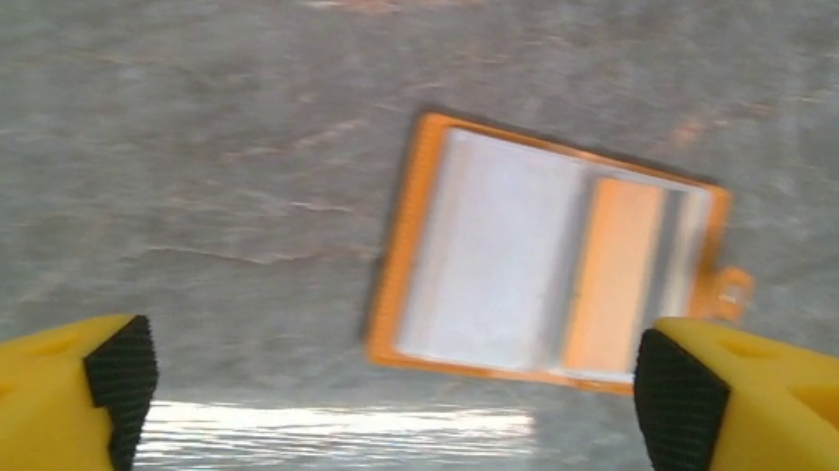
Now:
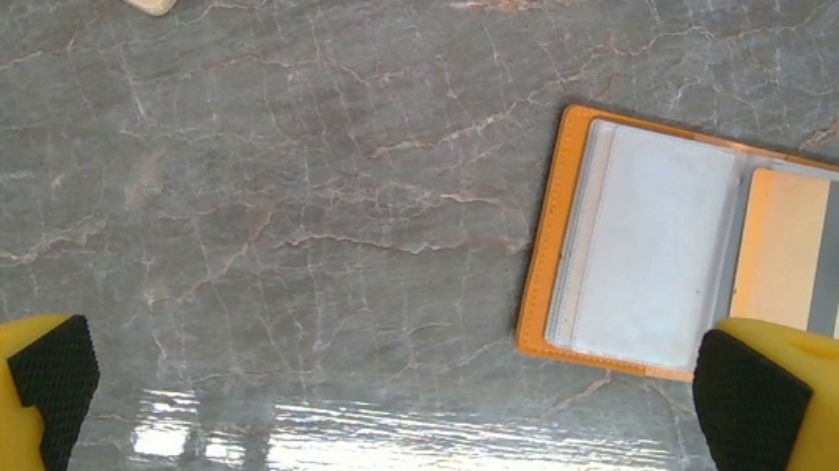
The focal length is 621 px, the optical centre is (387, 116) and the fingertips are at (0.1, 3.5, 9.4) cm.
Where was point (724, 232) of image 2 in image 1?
[567, 240]
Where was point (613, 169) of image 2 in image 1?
[466, 178]
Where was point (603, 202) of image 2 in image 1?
[456, 211]
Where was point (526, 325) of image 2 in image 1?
[377, 334]
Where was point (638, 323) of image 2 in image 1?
[485, 329]
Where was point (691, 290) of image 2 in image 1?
[535, 295]
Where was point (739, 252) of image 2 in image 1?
[579, 258]
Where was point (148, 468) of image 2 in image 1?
out of view
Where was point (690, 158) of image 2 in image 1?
[539, 167]
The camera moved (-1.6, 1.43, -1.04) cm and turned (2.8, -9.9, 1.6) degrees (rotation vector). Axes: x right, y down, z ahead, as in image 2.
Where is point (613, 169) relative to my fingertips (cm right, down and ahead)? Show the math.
Match in image 1: (466, 178)
Lens distortion: small
Without the rotation = (466, 178) rotated by (-2.8, 9.9, -1.6) degrees = (582, 208)
Disparity in y = 208 - 169 = 39 px
Pixels from centre = 208 - 116 = 92 px
Depth = (focal length × move down - pixels from centre × move ahead) / disparity = (621 × 1.43 - 92 × (-1.04)) / 39 = (888.03 - (-95.68)) / 39 = 983.71 / 39 = 25.2 cm
Right of the camera = (x - centre x) × depth / focal length = (613 - 387) × 25.2 / 621 = 9.2 cm
Down from the camera = (y - centre y) × depth / focal length = (169 - 116) × 25.2 / 621 = 2.2 cm
From the fingertips = (right, down, depth) - fingertips = (9.2, 2.2, 25.2) - (0.1, 3.5, 9.4) = (9.1, -1.3, 15.8) cm
Between the fingers? no
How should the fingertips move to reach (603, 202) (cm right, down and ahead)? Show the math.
Match in image 1: (456, 211)
Lens distortion: small
Without the rotation = (456, 211) rotated by (-2.8, 9.9, -1.6) degrees = (572, 243)
Disparity in y = 243 - 202 = 41 px
Pixels from centre = 243 - 116 = 127 px
Depth = (focal length × move down - pixels from centre × move ahead) / disparity = (621 × 1.43 - 127 × (-1.04)) / 41 = (888.03 - (-132.08)) / 41 = 1020.11 / 41 = 24.9 cm
Right of the camera = (x - centre x) × depth / focal length = (603 - 387) × 24.9 / 621 = 8.7 cm
Down from the camera = (y - centre y) × depth / focal length = (202 - 116) × 24.9 / 621 = 3.4 cm
From the fingertips = (right, down, depth) - fingertips = (8.7, 3.4, 24.9) - (0.1, 3.5, 9.4) = (8.6, -0.1, 15.5) cm
Between the fingers? no
